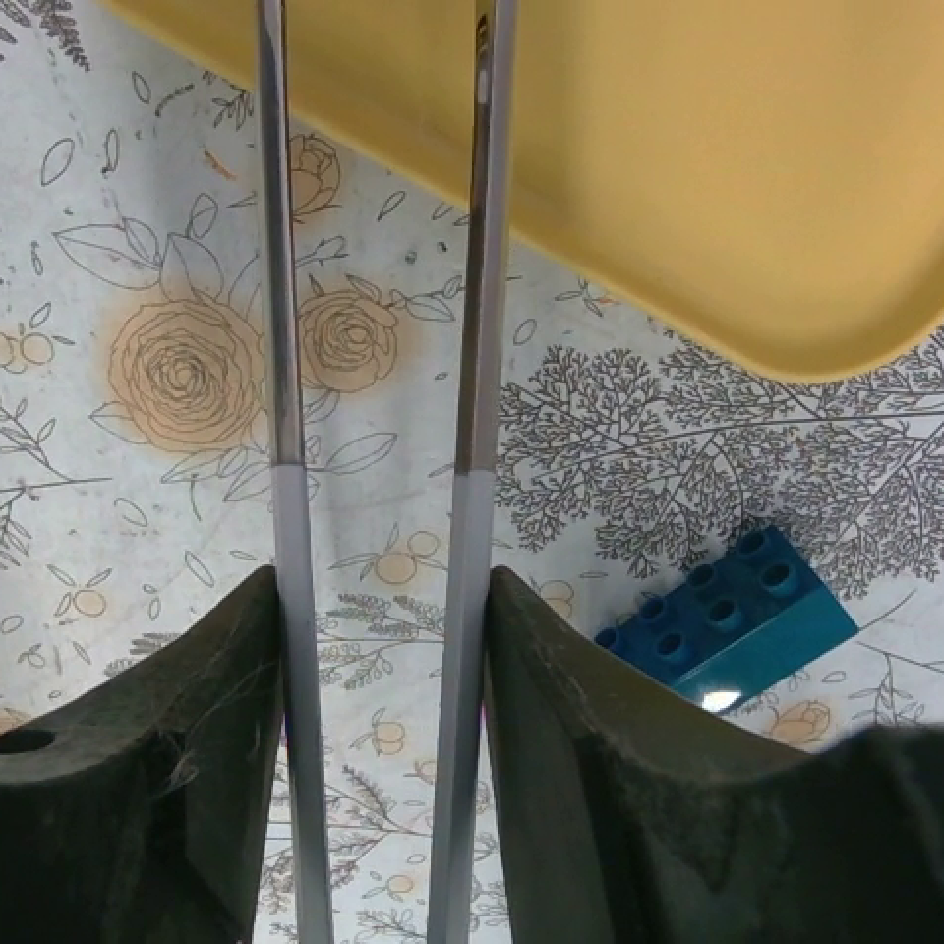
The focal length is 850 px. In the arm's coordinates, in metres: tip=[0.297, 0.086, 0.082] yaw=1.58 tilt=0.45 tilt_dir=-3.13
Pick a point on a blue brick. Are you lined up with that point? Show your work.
Blue brick: pixel (718, 638)
Where the gripper would land: (387, 426)
Offset right in the picture ≈ 0.086 m
Offset up in the picture ≈ -0.050 m
Picture right, in the arm's axes = (cos(yaw), sin(yaw)) = (cos(1.58), sin(1.58)) = (-0.009, 1.000)
Picture up, in the arm's axes = (-sin(yaw), cos(yaw)) = (-1.000, -0.009)
Move = offset right × picture right + offset up × picture up = 0.086 × (-0.009, 1.000) + (-0.050) × (-1.000, -0.009) = (0.049, 0.086) m
Goal = tip + move = (0.297, 0.086) + (0.049, 0.086) = (0.346, 0.172) m
Distance to move = √(0.049² + 0.086²) = 0.099 m
Lined up (within 0.02 m)? 0.099 ≥ 0.02, so no
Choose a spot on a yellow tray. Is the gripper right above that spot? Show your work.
Yellow tray: pixel (793, 158)
Where the gripper would land: (387, 426)
Offset right in the picture ≈ 0.092 m
Offset up in the picture ≈ 0.065 m
Picture right, in the arm's axes = (cos(yaw), sin(yaw)) = (cos(1.58), sin(1.58)) = (-0.009, 1.000)
Picture up, in the arm's axes = (-sin(yaw), cos(yaw)) = (-1.000, -0.009)
Move = offset right × picture right + offset up × picture up = 0.092 × (-0.009, 1.000) + 0.065 × (-1.000, -0.009) = (-0.066, 0.091) m
Goal = tip + move = (0.297, 0.086) + (-0.066, 0.091) = (0.231, 0.177) m
Distance to move = √((-0.066)² + 0.091²) = 0.112 m
Lined up (within 0.02 m)? 0.112 ≥ 0.02, so no
